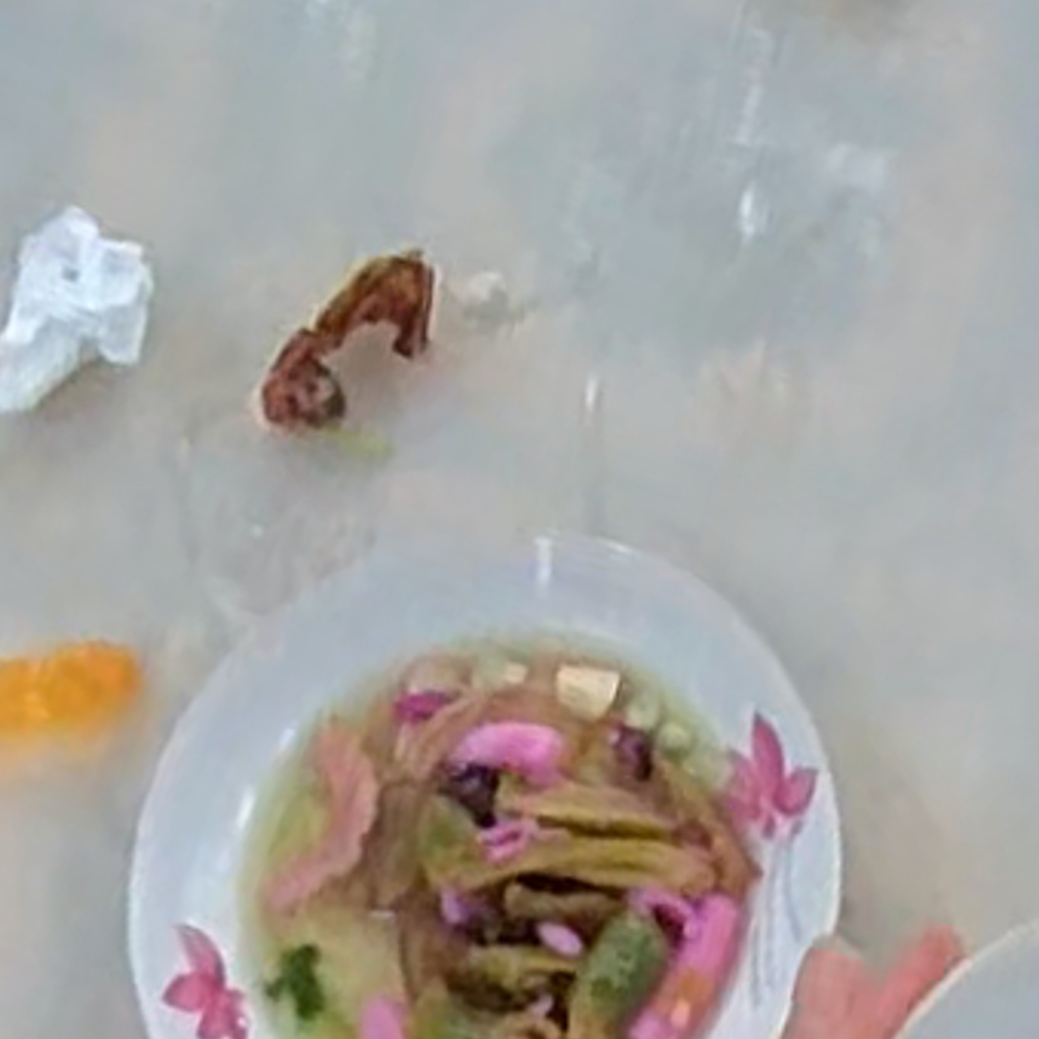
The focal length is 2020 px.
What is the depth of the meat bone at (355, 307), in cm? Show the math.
Edge pixels: (273, 428), (433, 267)
Physical size ≈ 6.5 cm
Size in the image = √((433 − 273)² + (428 − 267)²) = 227 px
Distance from the camera = focal length × physical size ÷ size in the image = 2020 × 6.5 ÷ 227 = 57.8 cm
